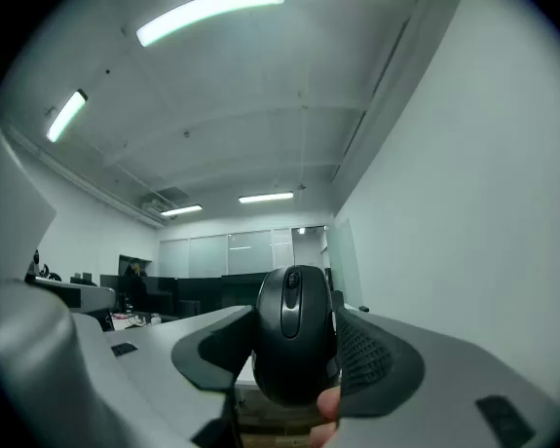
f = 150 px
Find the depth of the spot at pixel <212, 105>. 2.001 meters
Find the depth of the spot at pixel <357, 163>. 2.964 meters
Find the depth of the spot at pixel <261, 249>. 4.188 meters
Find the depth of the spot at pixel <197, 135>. 2.767 meters
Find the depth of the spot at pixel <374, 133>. 2.184 meters
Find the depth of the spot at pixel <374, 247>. 2.087 meters
